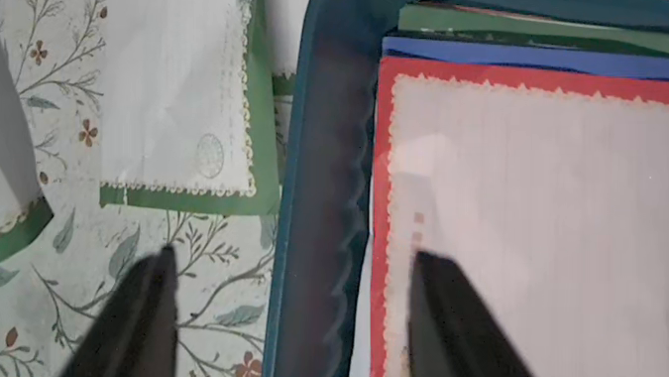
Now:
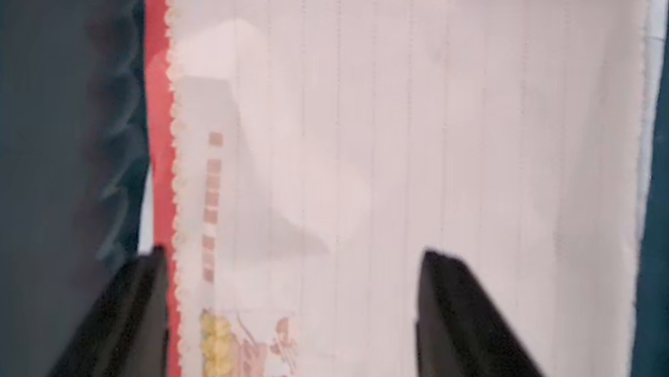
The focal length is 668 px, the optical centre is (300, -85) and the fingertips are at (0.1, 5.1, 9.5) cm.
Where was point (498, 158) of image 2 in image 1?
[622, 252]
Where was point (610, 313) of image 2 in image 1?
out of view
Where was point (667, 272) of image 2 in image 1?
out of view
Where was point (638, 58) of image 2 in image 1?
out of view
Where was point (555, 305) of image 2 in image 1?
[668, 372]
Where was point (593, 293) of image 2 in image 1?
out of view
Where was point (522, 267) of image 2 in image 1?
[641, 337]
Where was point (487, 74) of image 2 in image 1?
[611, 189]
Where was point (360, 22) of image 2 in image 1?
[521, 143]
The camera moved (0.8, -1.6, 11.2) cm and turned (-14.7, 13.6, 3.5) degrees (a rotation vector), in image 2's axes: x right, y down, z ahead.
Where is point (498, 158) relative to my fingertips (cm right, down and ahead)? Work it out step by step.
Same point in image 1: (622, 252)
Lens distortion: small, but non-square pixels can throw off triangulation
Depth by eye ≈ 16.1 cm
Right of the camera ≈ 4.8 cm
Down from the camera ≈ 5.5 cm
Offset = (right, down, depth) − fingertips = (4.8, 5.5, 16.1) − (0.1, 5.1, 9.5) = (4.7, 0.4, 6.6) cm
Would closing now pinch that exact spot? no
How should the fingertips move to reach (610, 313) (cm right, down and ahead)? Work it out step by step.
Same point in image 1: out of view, so can't triangulate
Depth by eye ≈ 15.7 cm
Right of the camera ≈ 7.3 cm
Down from the camera ≈ 8.8 cm
Offset = (right, down, depth) − fingertips = (7.3, 8.8, 15.7) − (0.1, 5.1, 9.5) = (7.2, 3.7, 6.2) cm
Would closing now pinch that exact spot? no
